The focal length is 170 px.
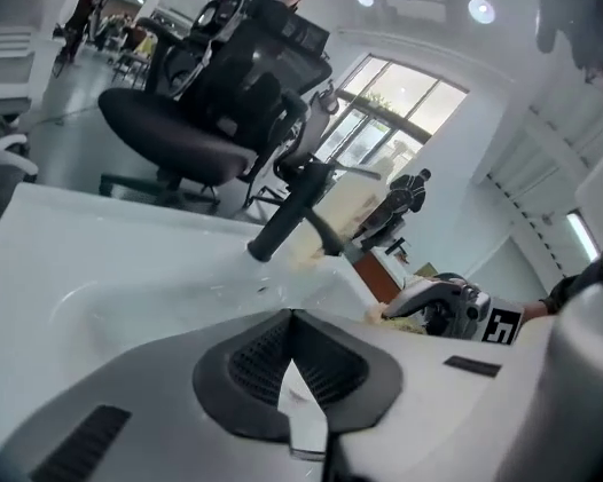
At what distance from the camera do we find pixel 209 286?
19.2cm

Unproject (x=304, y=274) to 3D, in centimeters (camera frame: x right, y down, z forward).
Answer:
(0.6, 6.9, 36.1)

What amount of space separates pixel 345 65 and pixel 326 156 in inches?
117.45

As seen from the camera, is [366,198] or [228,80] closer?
[366,198]

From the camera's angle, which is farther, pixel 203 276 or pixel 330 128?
pixel 330 128

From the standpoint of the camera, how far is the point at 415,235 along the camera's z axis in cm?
300.9

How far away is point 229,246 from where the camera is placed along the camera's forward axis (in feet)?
0.832

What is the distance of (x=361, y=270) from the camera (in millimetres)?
1101

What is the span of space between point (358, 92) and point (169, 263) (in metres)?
5.840

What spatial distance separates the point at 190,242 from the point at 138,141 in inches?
13.45

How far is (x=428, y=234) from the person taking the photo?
2.879 m

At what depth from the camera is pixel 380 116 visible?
351.0 centimetres

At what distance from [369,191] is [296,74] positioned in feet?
2.375

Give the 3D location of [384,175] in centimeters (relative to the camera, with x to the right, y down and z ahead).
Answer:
(15.5, -11.8, 29.3)

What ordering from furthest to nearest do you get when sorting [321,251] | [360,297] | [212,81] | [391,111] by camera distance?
[391,111] → [212,81] → [360,297] → [321,251]

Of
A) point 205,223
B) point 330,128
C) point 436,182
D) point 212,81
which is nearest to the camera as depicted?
point 205,223

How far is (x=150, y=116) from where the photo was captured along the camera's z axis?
303 mm

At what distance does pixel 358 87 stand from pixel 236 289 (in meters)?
5.951

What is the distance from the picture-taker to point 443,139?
101.42 inches

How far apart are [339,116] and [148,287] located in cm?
551.5

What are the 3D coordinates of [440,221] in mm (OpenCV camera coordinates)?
(2557, -307, 2740)

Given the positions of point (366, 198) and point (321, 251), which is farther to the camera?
point (321, 251)

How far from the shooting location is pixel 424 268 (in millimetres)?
2885
